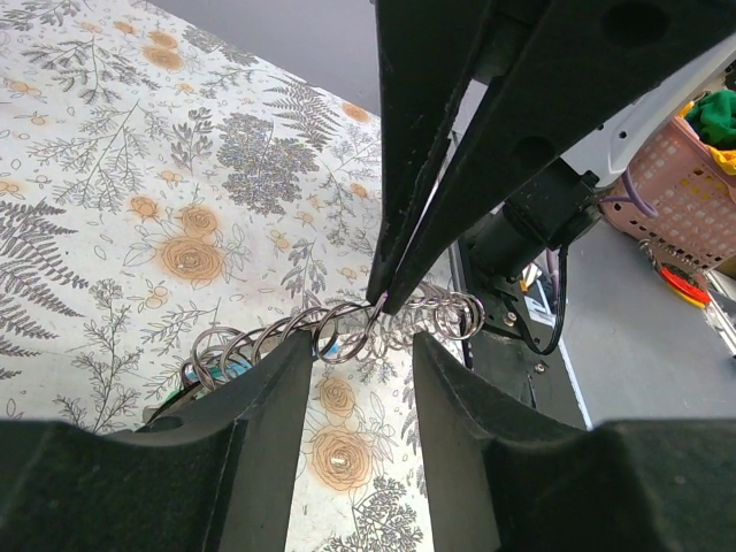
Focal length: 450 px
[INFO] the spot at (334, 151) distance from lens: 0.508 m
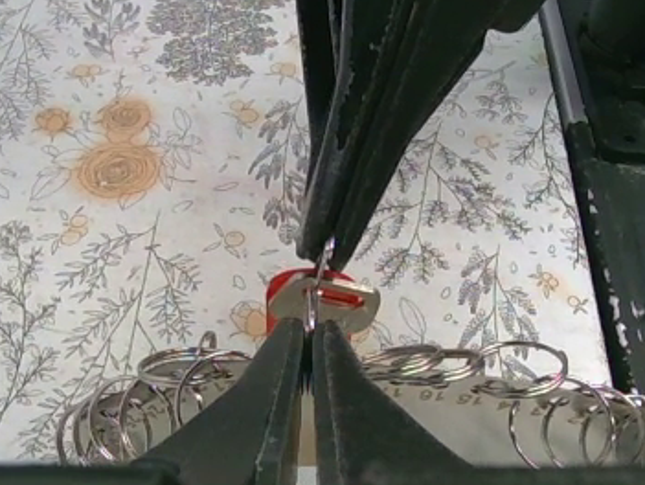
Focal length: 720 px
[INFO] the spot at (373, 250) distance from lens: 0.335 m
